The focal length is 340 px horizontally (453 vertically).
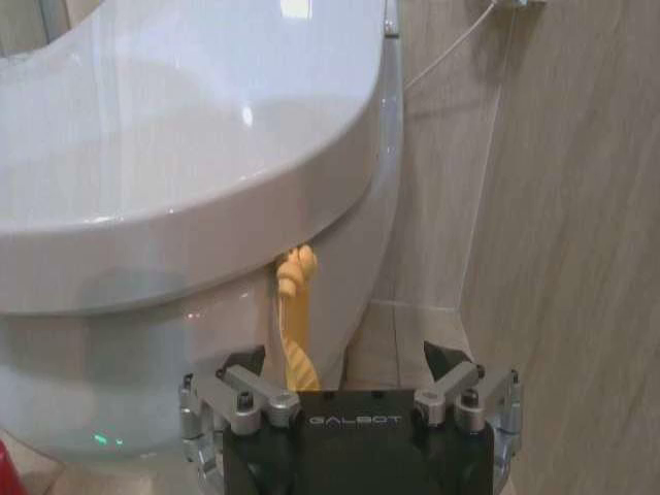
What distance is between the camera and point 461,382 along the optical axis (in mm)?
141

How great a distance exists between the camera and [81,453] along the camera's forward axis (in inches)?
7.99

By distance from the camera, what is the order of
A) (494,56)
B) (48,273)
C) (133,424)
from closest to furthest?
(48,273) < (133,424) < (494,56)

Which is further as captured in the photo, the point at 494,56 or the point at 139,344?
the point at 494,56

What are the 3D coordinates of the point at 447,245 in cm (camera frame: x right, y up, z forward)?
(29.4, 1.6, 87.8)

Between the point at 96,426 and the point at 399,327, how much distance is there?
0.76 metres

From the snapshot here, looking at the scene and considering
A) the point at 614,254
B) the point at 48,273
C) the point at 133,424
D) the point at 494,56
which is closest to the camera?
the point at 48,273

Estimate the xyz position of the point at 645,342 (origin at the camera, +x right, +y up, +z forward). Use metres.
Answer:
(0.337, -0.073, 0.361)

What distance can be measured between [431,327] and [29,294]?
0.85 m

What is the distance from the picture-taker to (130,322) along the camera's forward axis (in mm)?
182

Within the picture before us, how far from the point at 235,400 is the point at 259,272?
88 mm

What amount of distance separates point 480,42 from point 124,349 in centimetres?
78.8

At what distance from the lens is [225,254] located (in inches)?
7.38

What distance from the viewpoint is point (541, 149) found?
582 mm

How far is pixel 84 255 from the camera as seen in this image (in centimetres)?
15.8

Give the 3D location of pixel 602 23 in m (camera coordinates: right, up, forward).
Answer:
(0.356, 0.231, 0.442)

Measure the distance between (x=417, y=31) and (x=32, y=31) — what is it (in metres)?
0.86

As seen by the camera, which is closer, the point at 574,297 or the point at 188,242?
the point at 188,242

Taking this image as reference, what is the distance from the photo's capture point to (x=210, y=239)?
0.592 feet

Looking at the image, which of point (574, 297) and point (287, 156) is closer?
point (287, 156)

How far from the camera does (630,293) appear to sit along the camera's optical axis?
0.38 metres

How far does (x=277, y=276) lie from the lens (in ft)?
0.69

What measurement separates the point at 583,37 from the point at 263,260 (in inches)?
21.51
